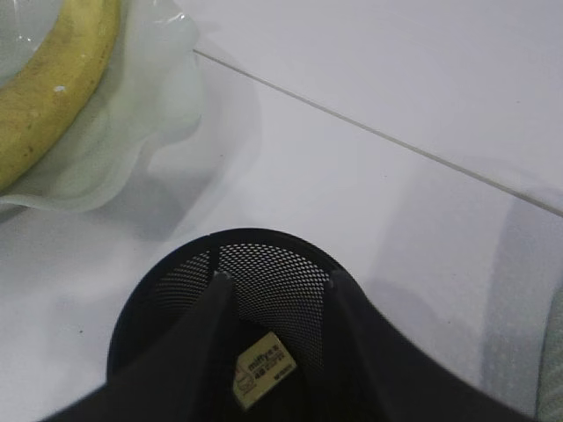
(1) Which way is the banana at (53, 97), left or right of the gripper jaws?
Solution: The banana at (53, 97)? left.
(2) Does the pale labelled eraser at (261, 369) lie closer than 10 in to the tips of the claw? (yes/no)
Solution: Yes
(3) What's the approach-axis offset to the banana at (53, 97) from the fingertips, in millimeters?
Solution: Estimated 167 mm.
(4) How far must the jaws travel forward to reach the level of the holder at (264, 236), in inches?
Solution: Looks like 1.4 in.
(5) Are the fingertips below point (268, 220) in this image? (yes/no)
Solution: Yes.
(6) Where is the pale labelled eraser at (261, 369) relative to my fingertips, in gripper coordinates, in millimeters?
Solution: Move 8 mm to the left, 91 mm down and 56 mm forward.
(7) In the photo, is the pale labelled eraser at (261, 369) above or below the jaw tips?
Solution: The pale labelled eraser at (261, 369) appears below the jaw tips in the photo.
